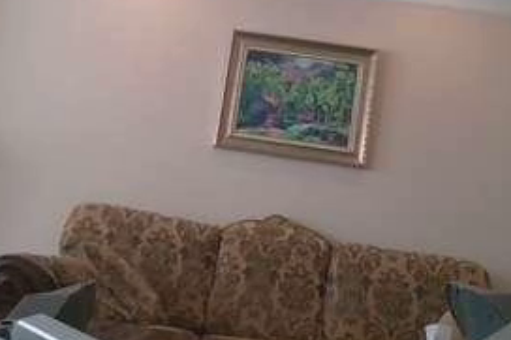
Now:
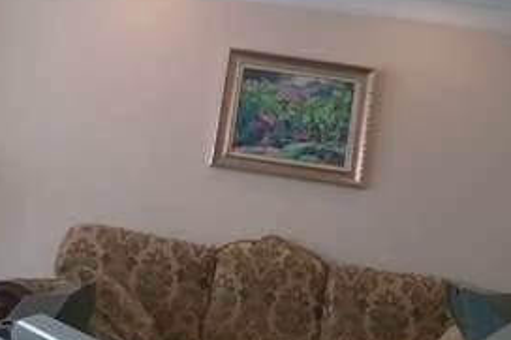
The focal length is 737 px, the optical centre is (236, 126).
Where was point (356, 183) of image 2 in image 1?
[358, 163]
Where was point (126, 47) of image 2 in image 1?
[130, 30]
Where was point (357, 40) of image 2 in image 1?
[360, 22]
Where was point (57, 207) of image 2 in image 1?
[61, 188]
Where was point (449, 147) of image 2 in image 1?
[452, 128]
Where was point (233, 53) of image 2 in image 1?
[237, 35]
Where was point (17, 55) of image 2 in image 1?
[22, 37]
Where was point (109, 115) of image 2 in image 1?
[114, 96]
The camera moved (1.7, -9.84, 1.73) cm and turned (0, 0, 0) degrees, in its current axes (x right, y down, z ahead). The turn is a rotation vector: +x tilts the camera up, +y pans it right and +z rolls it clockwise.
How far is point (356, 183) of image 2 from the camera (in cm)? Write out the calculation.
Match in image 1: (358, 163)
Lens distortion: small
Corrected for the turn = (358, 163) rotated by (0, 0, 0) degrees = (358, 163)
Parallax in y = 163 - 183 = -20 px
Pixels from centre = 163 - 126 = 37 px
Depth = (focal length * move down - pixels from centre * move ahead) / parallax = (737 * (-9.84) - 37 * 1.73) / (-20) = (-7252.08 - 64.01) / (-20) = -7316.09 / (-20) = 365.8 cm
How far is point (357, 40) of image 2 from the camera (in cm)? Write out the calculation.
Match in image 1: (360, 22)
Lens distortion: small
Corrected for the turn = (360, 22) rotated by (0, 0, 0) degrees = (360, 22)
Parallax in y = 22 - 40 = -18 px
Pixels from centre = 22 - 126 = -104 px
Depth = (focal length * move down - pixels from centre * move ahead) / parallax = (737 * (-9.84) - (-104) * 1.73) / (-18) = (-7252.08 - (-179.92)) / (-18) = -7072.16 / (-18) = 392.9 cm
